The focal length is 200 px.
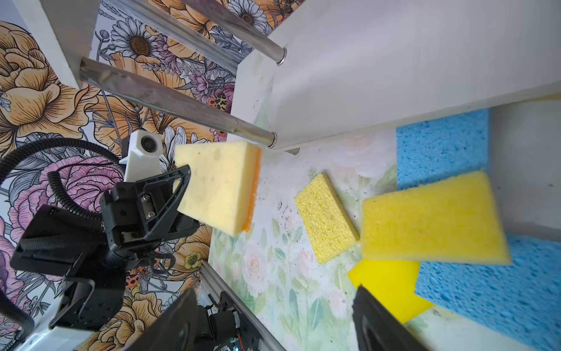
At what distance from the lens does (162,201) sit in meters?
0.227

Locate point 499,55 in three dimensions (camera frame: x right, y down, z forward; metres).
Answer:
(0.173, -0.092, 0.152)

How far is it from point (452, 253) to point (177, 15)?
0.821m

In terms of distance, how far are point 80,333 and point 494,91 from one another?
50.0cm

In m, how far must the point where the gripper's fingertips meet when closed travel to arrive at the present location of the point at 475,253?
0.165

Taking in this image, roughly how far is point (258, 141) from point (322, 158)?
120 millimetres

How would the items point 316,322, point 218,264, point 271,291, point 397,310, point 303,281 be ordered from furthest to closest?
1. point 218,264
2. point 271,291
3. point 303,281
4. point 316,322
5. point 397,310

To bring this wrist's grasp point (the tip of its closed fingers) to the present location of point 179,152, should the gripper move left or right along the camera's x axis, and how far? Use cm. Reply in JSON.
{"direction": "left", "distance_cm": 11.2}

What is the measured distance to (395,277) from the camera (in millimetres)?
218

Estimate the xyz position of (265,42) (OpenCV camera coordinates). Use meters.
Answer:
(-0.019, -0.247, 0.368)

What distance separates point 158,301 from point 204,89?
706 millimetres

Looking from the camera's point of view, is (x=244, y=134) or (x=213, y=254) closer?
(x=244, y=134)

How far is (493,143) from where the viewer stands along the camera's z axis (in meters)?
0.193

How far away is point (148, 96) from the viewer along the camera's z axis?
0.812ft

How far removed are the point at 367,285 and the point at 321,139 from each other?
0.615ft

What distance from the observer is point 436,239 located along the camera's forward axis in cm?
17.4

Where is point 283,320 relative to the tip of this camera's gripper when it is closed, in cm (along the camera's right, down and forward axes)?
(1.6, 19.5, 28.3)

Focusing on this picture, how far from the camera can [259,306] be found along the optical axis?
444 millimetres

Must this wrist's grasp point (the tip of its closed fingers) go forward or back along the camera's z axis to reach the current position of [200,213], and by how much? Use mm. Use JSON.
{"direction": "forward", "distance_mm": 96}

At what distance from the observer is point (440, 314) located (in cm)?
20.6

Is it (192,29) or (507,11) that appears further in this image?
(192,29)

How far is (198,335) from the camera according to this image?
1.286 feet

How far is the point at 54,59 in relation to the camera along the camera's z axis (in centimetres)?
16.9

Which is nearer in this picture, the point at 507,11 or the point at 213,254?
the point at 507,11

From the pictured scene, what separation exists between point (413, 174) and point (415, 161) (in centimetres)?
1.3

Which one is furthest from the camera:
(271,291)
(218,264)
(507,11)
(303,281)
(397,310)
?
(218,264)

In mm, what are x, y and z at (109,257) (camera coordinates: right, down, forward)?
(-209, 86, 246)
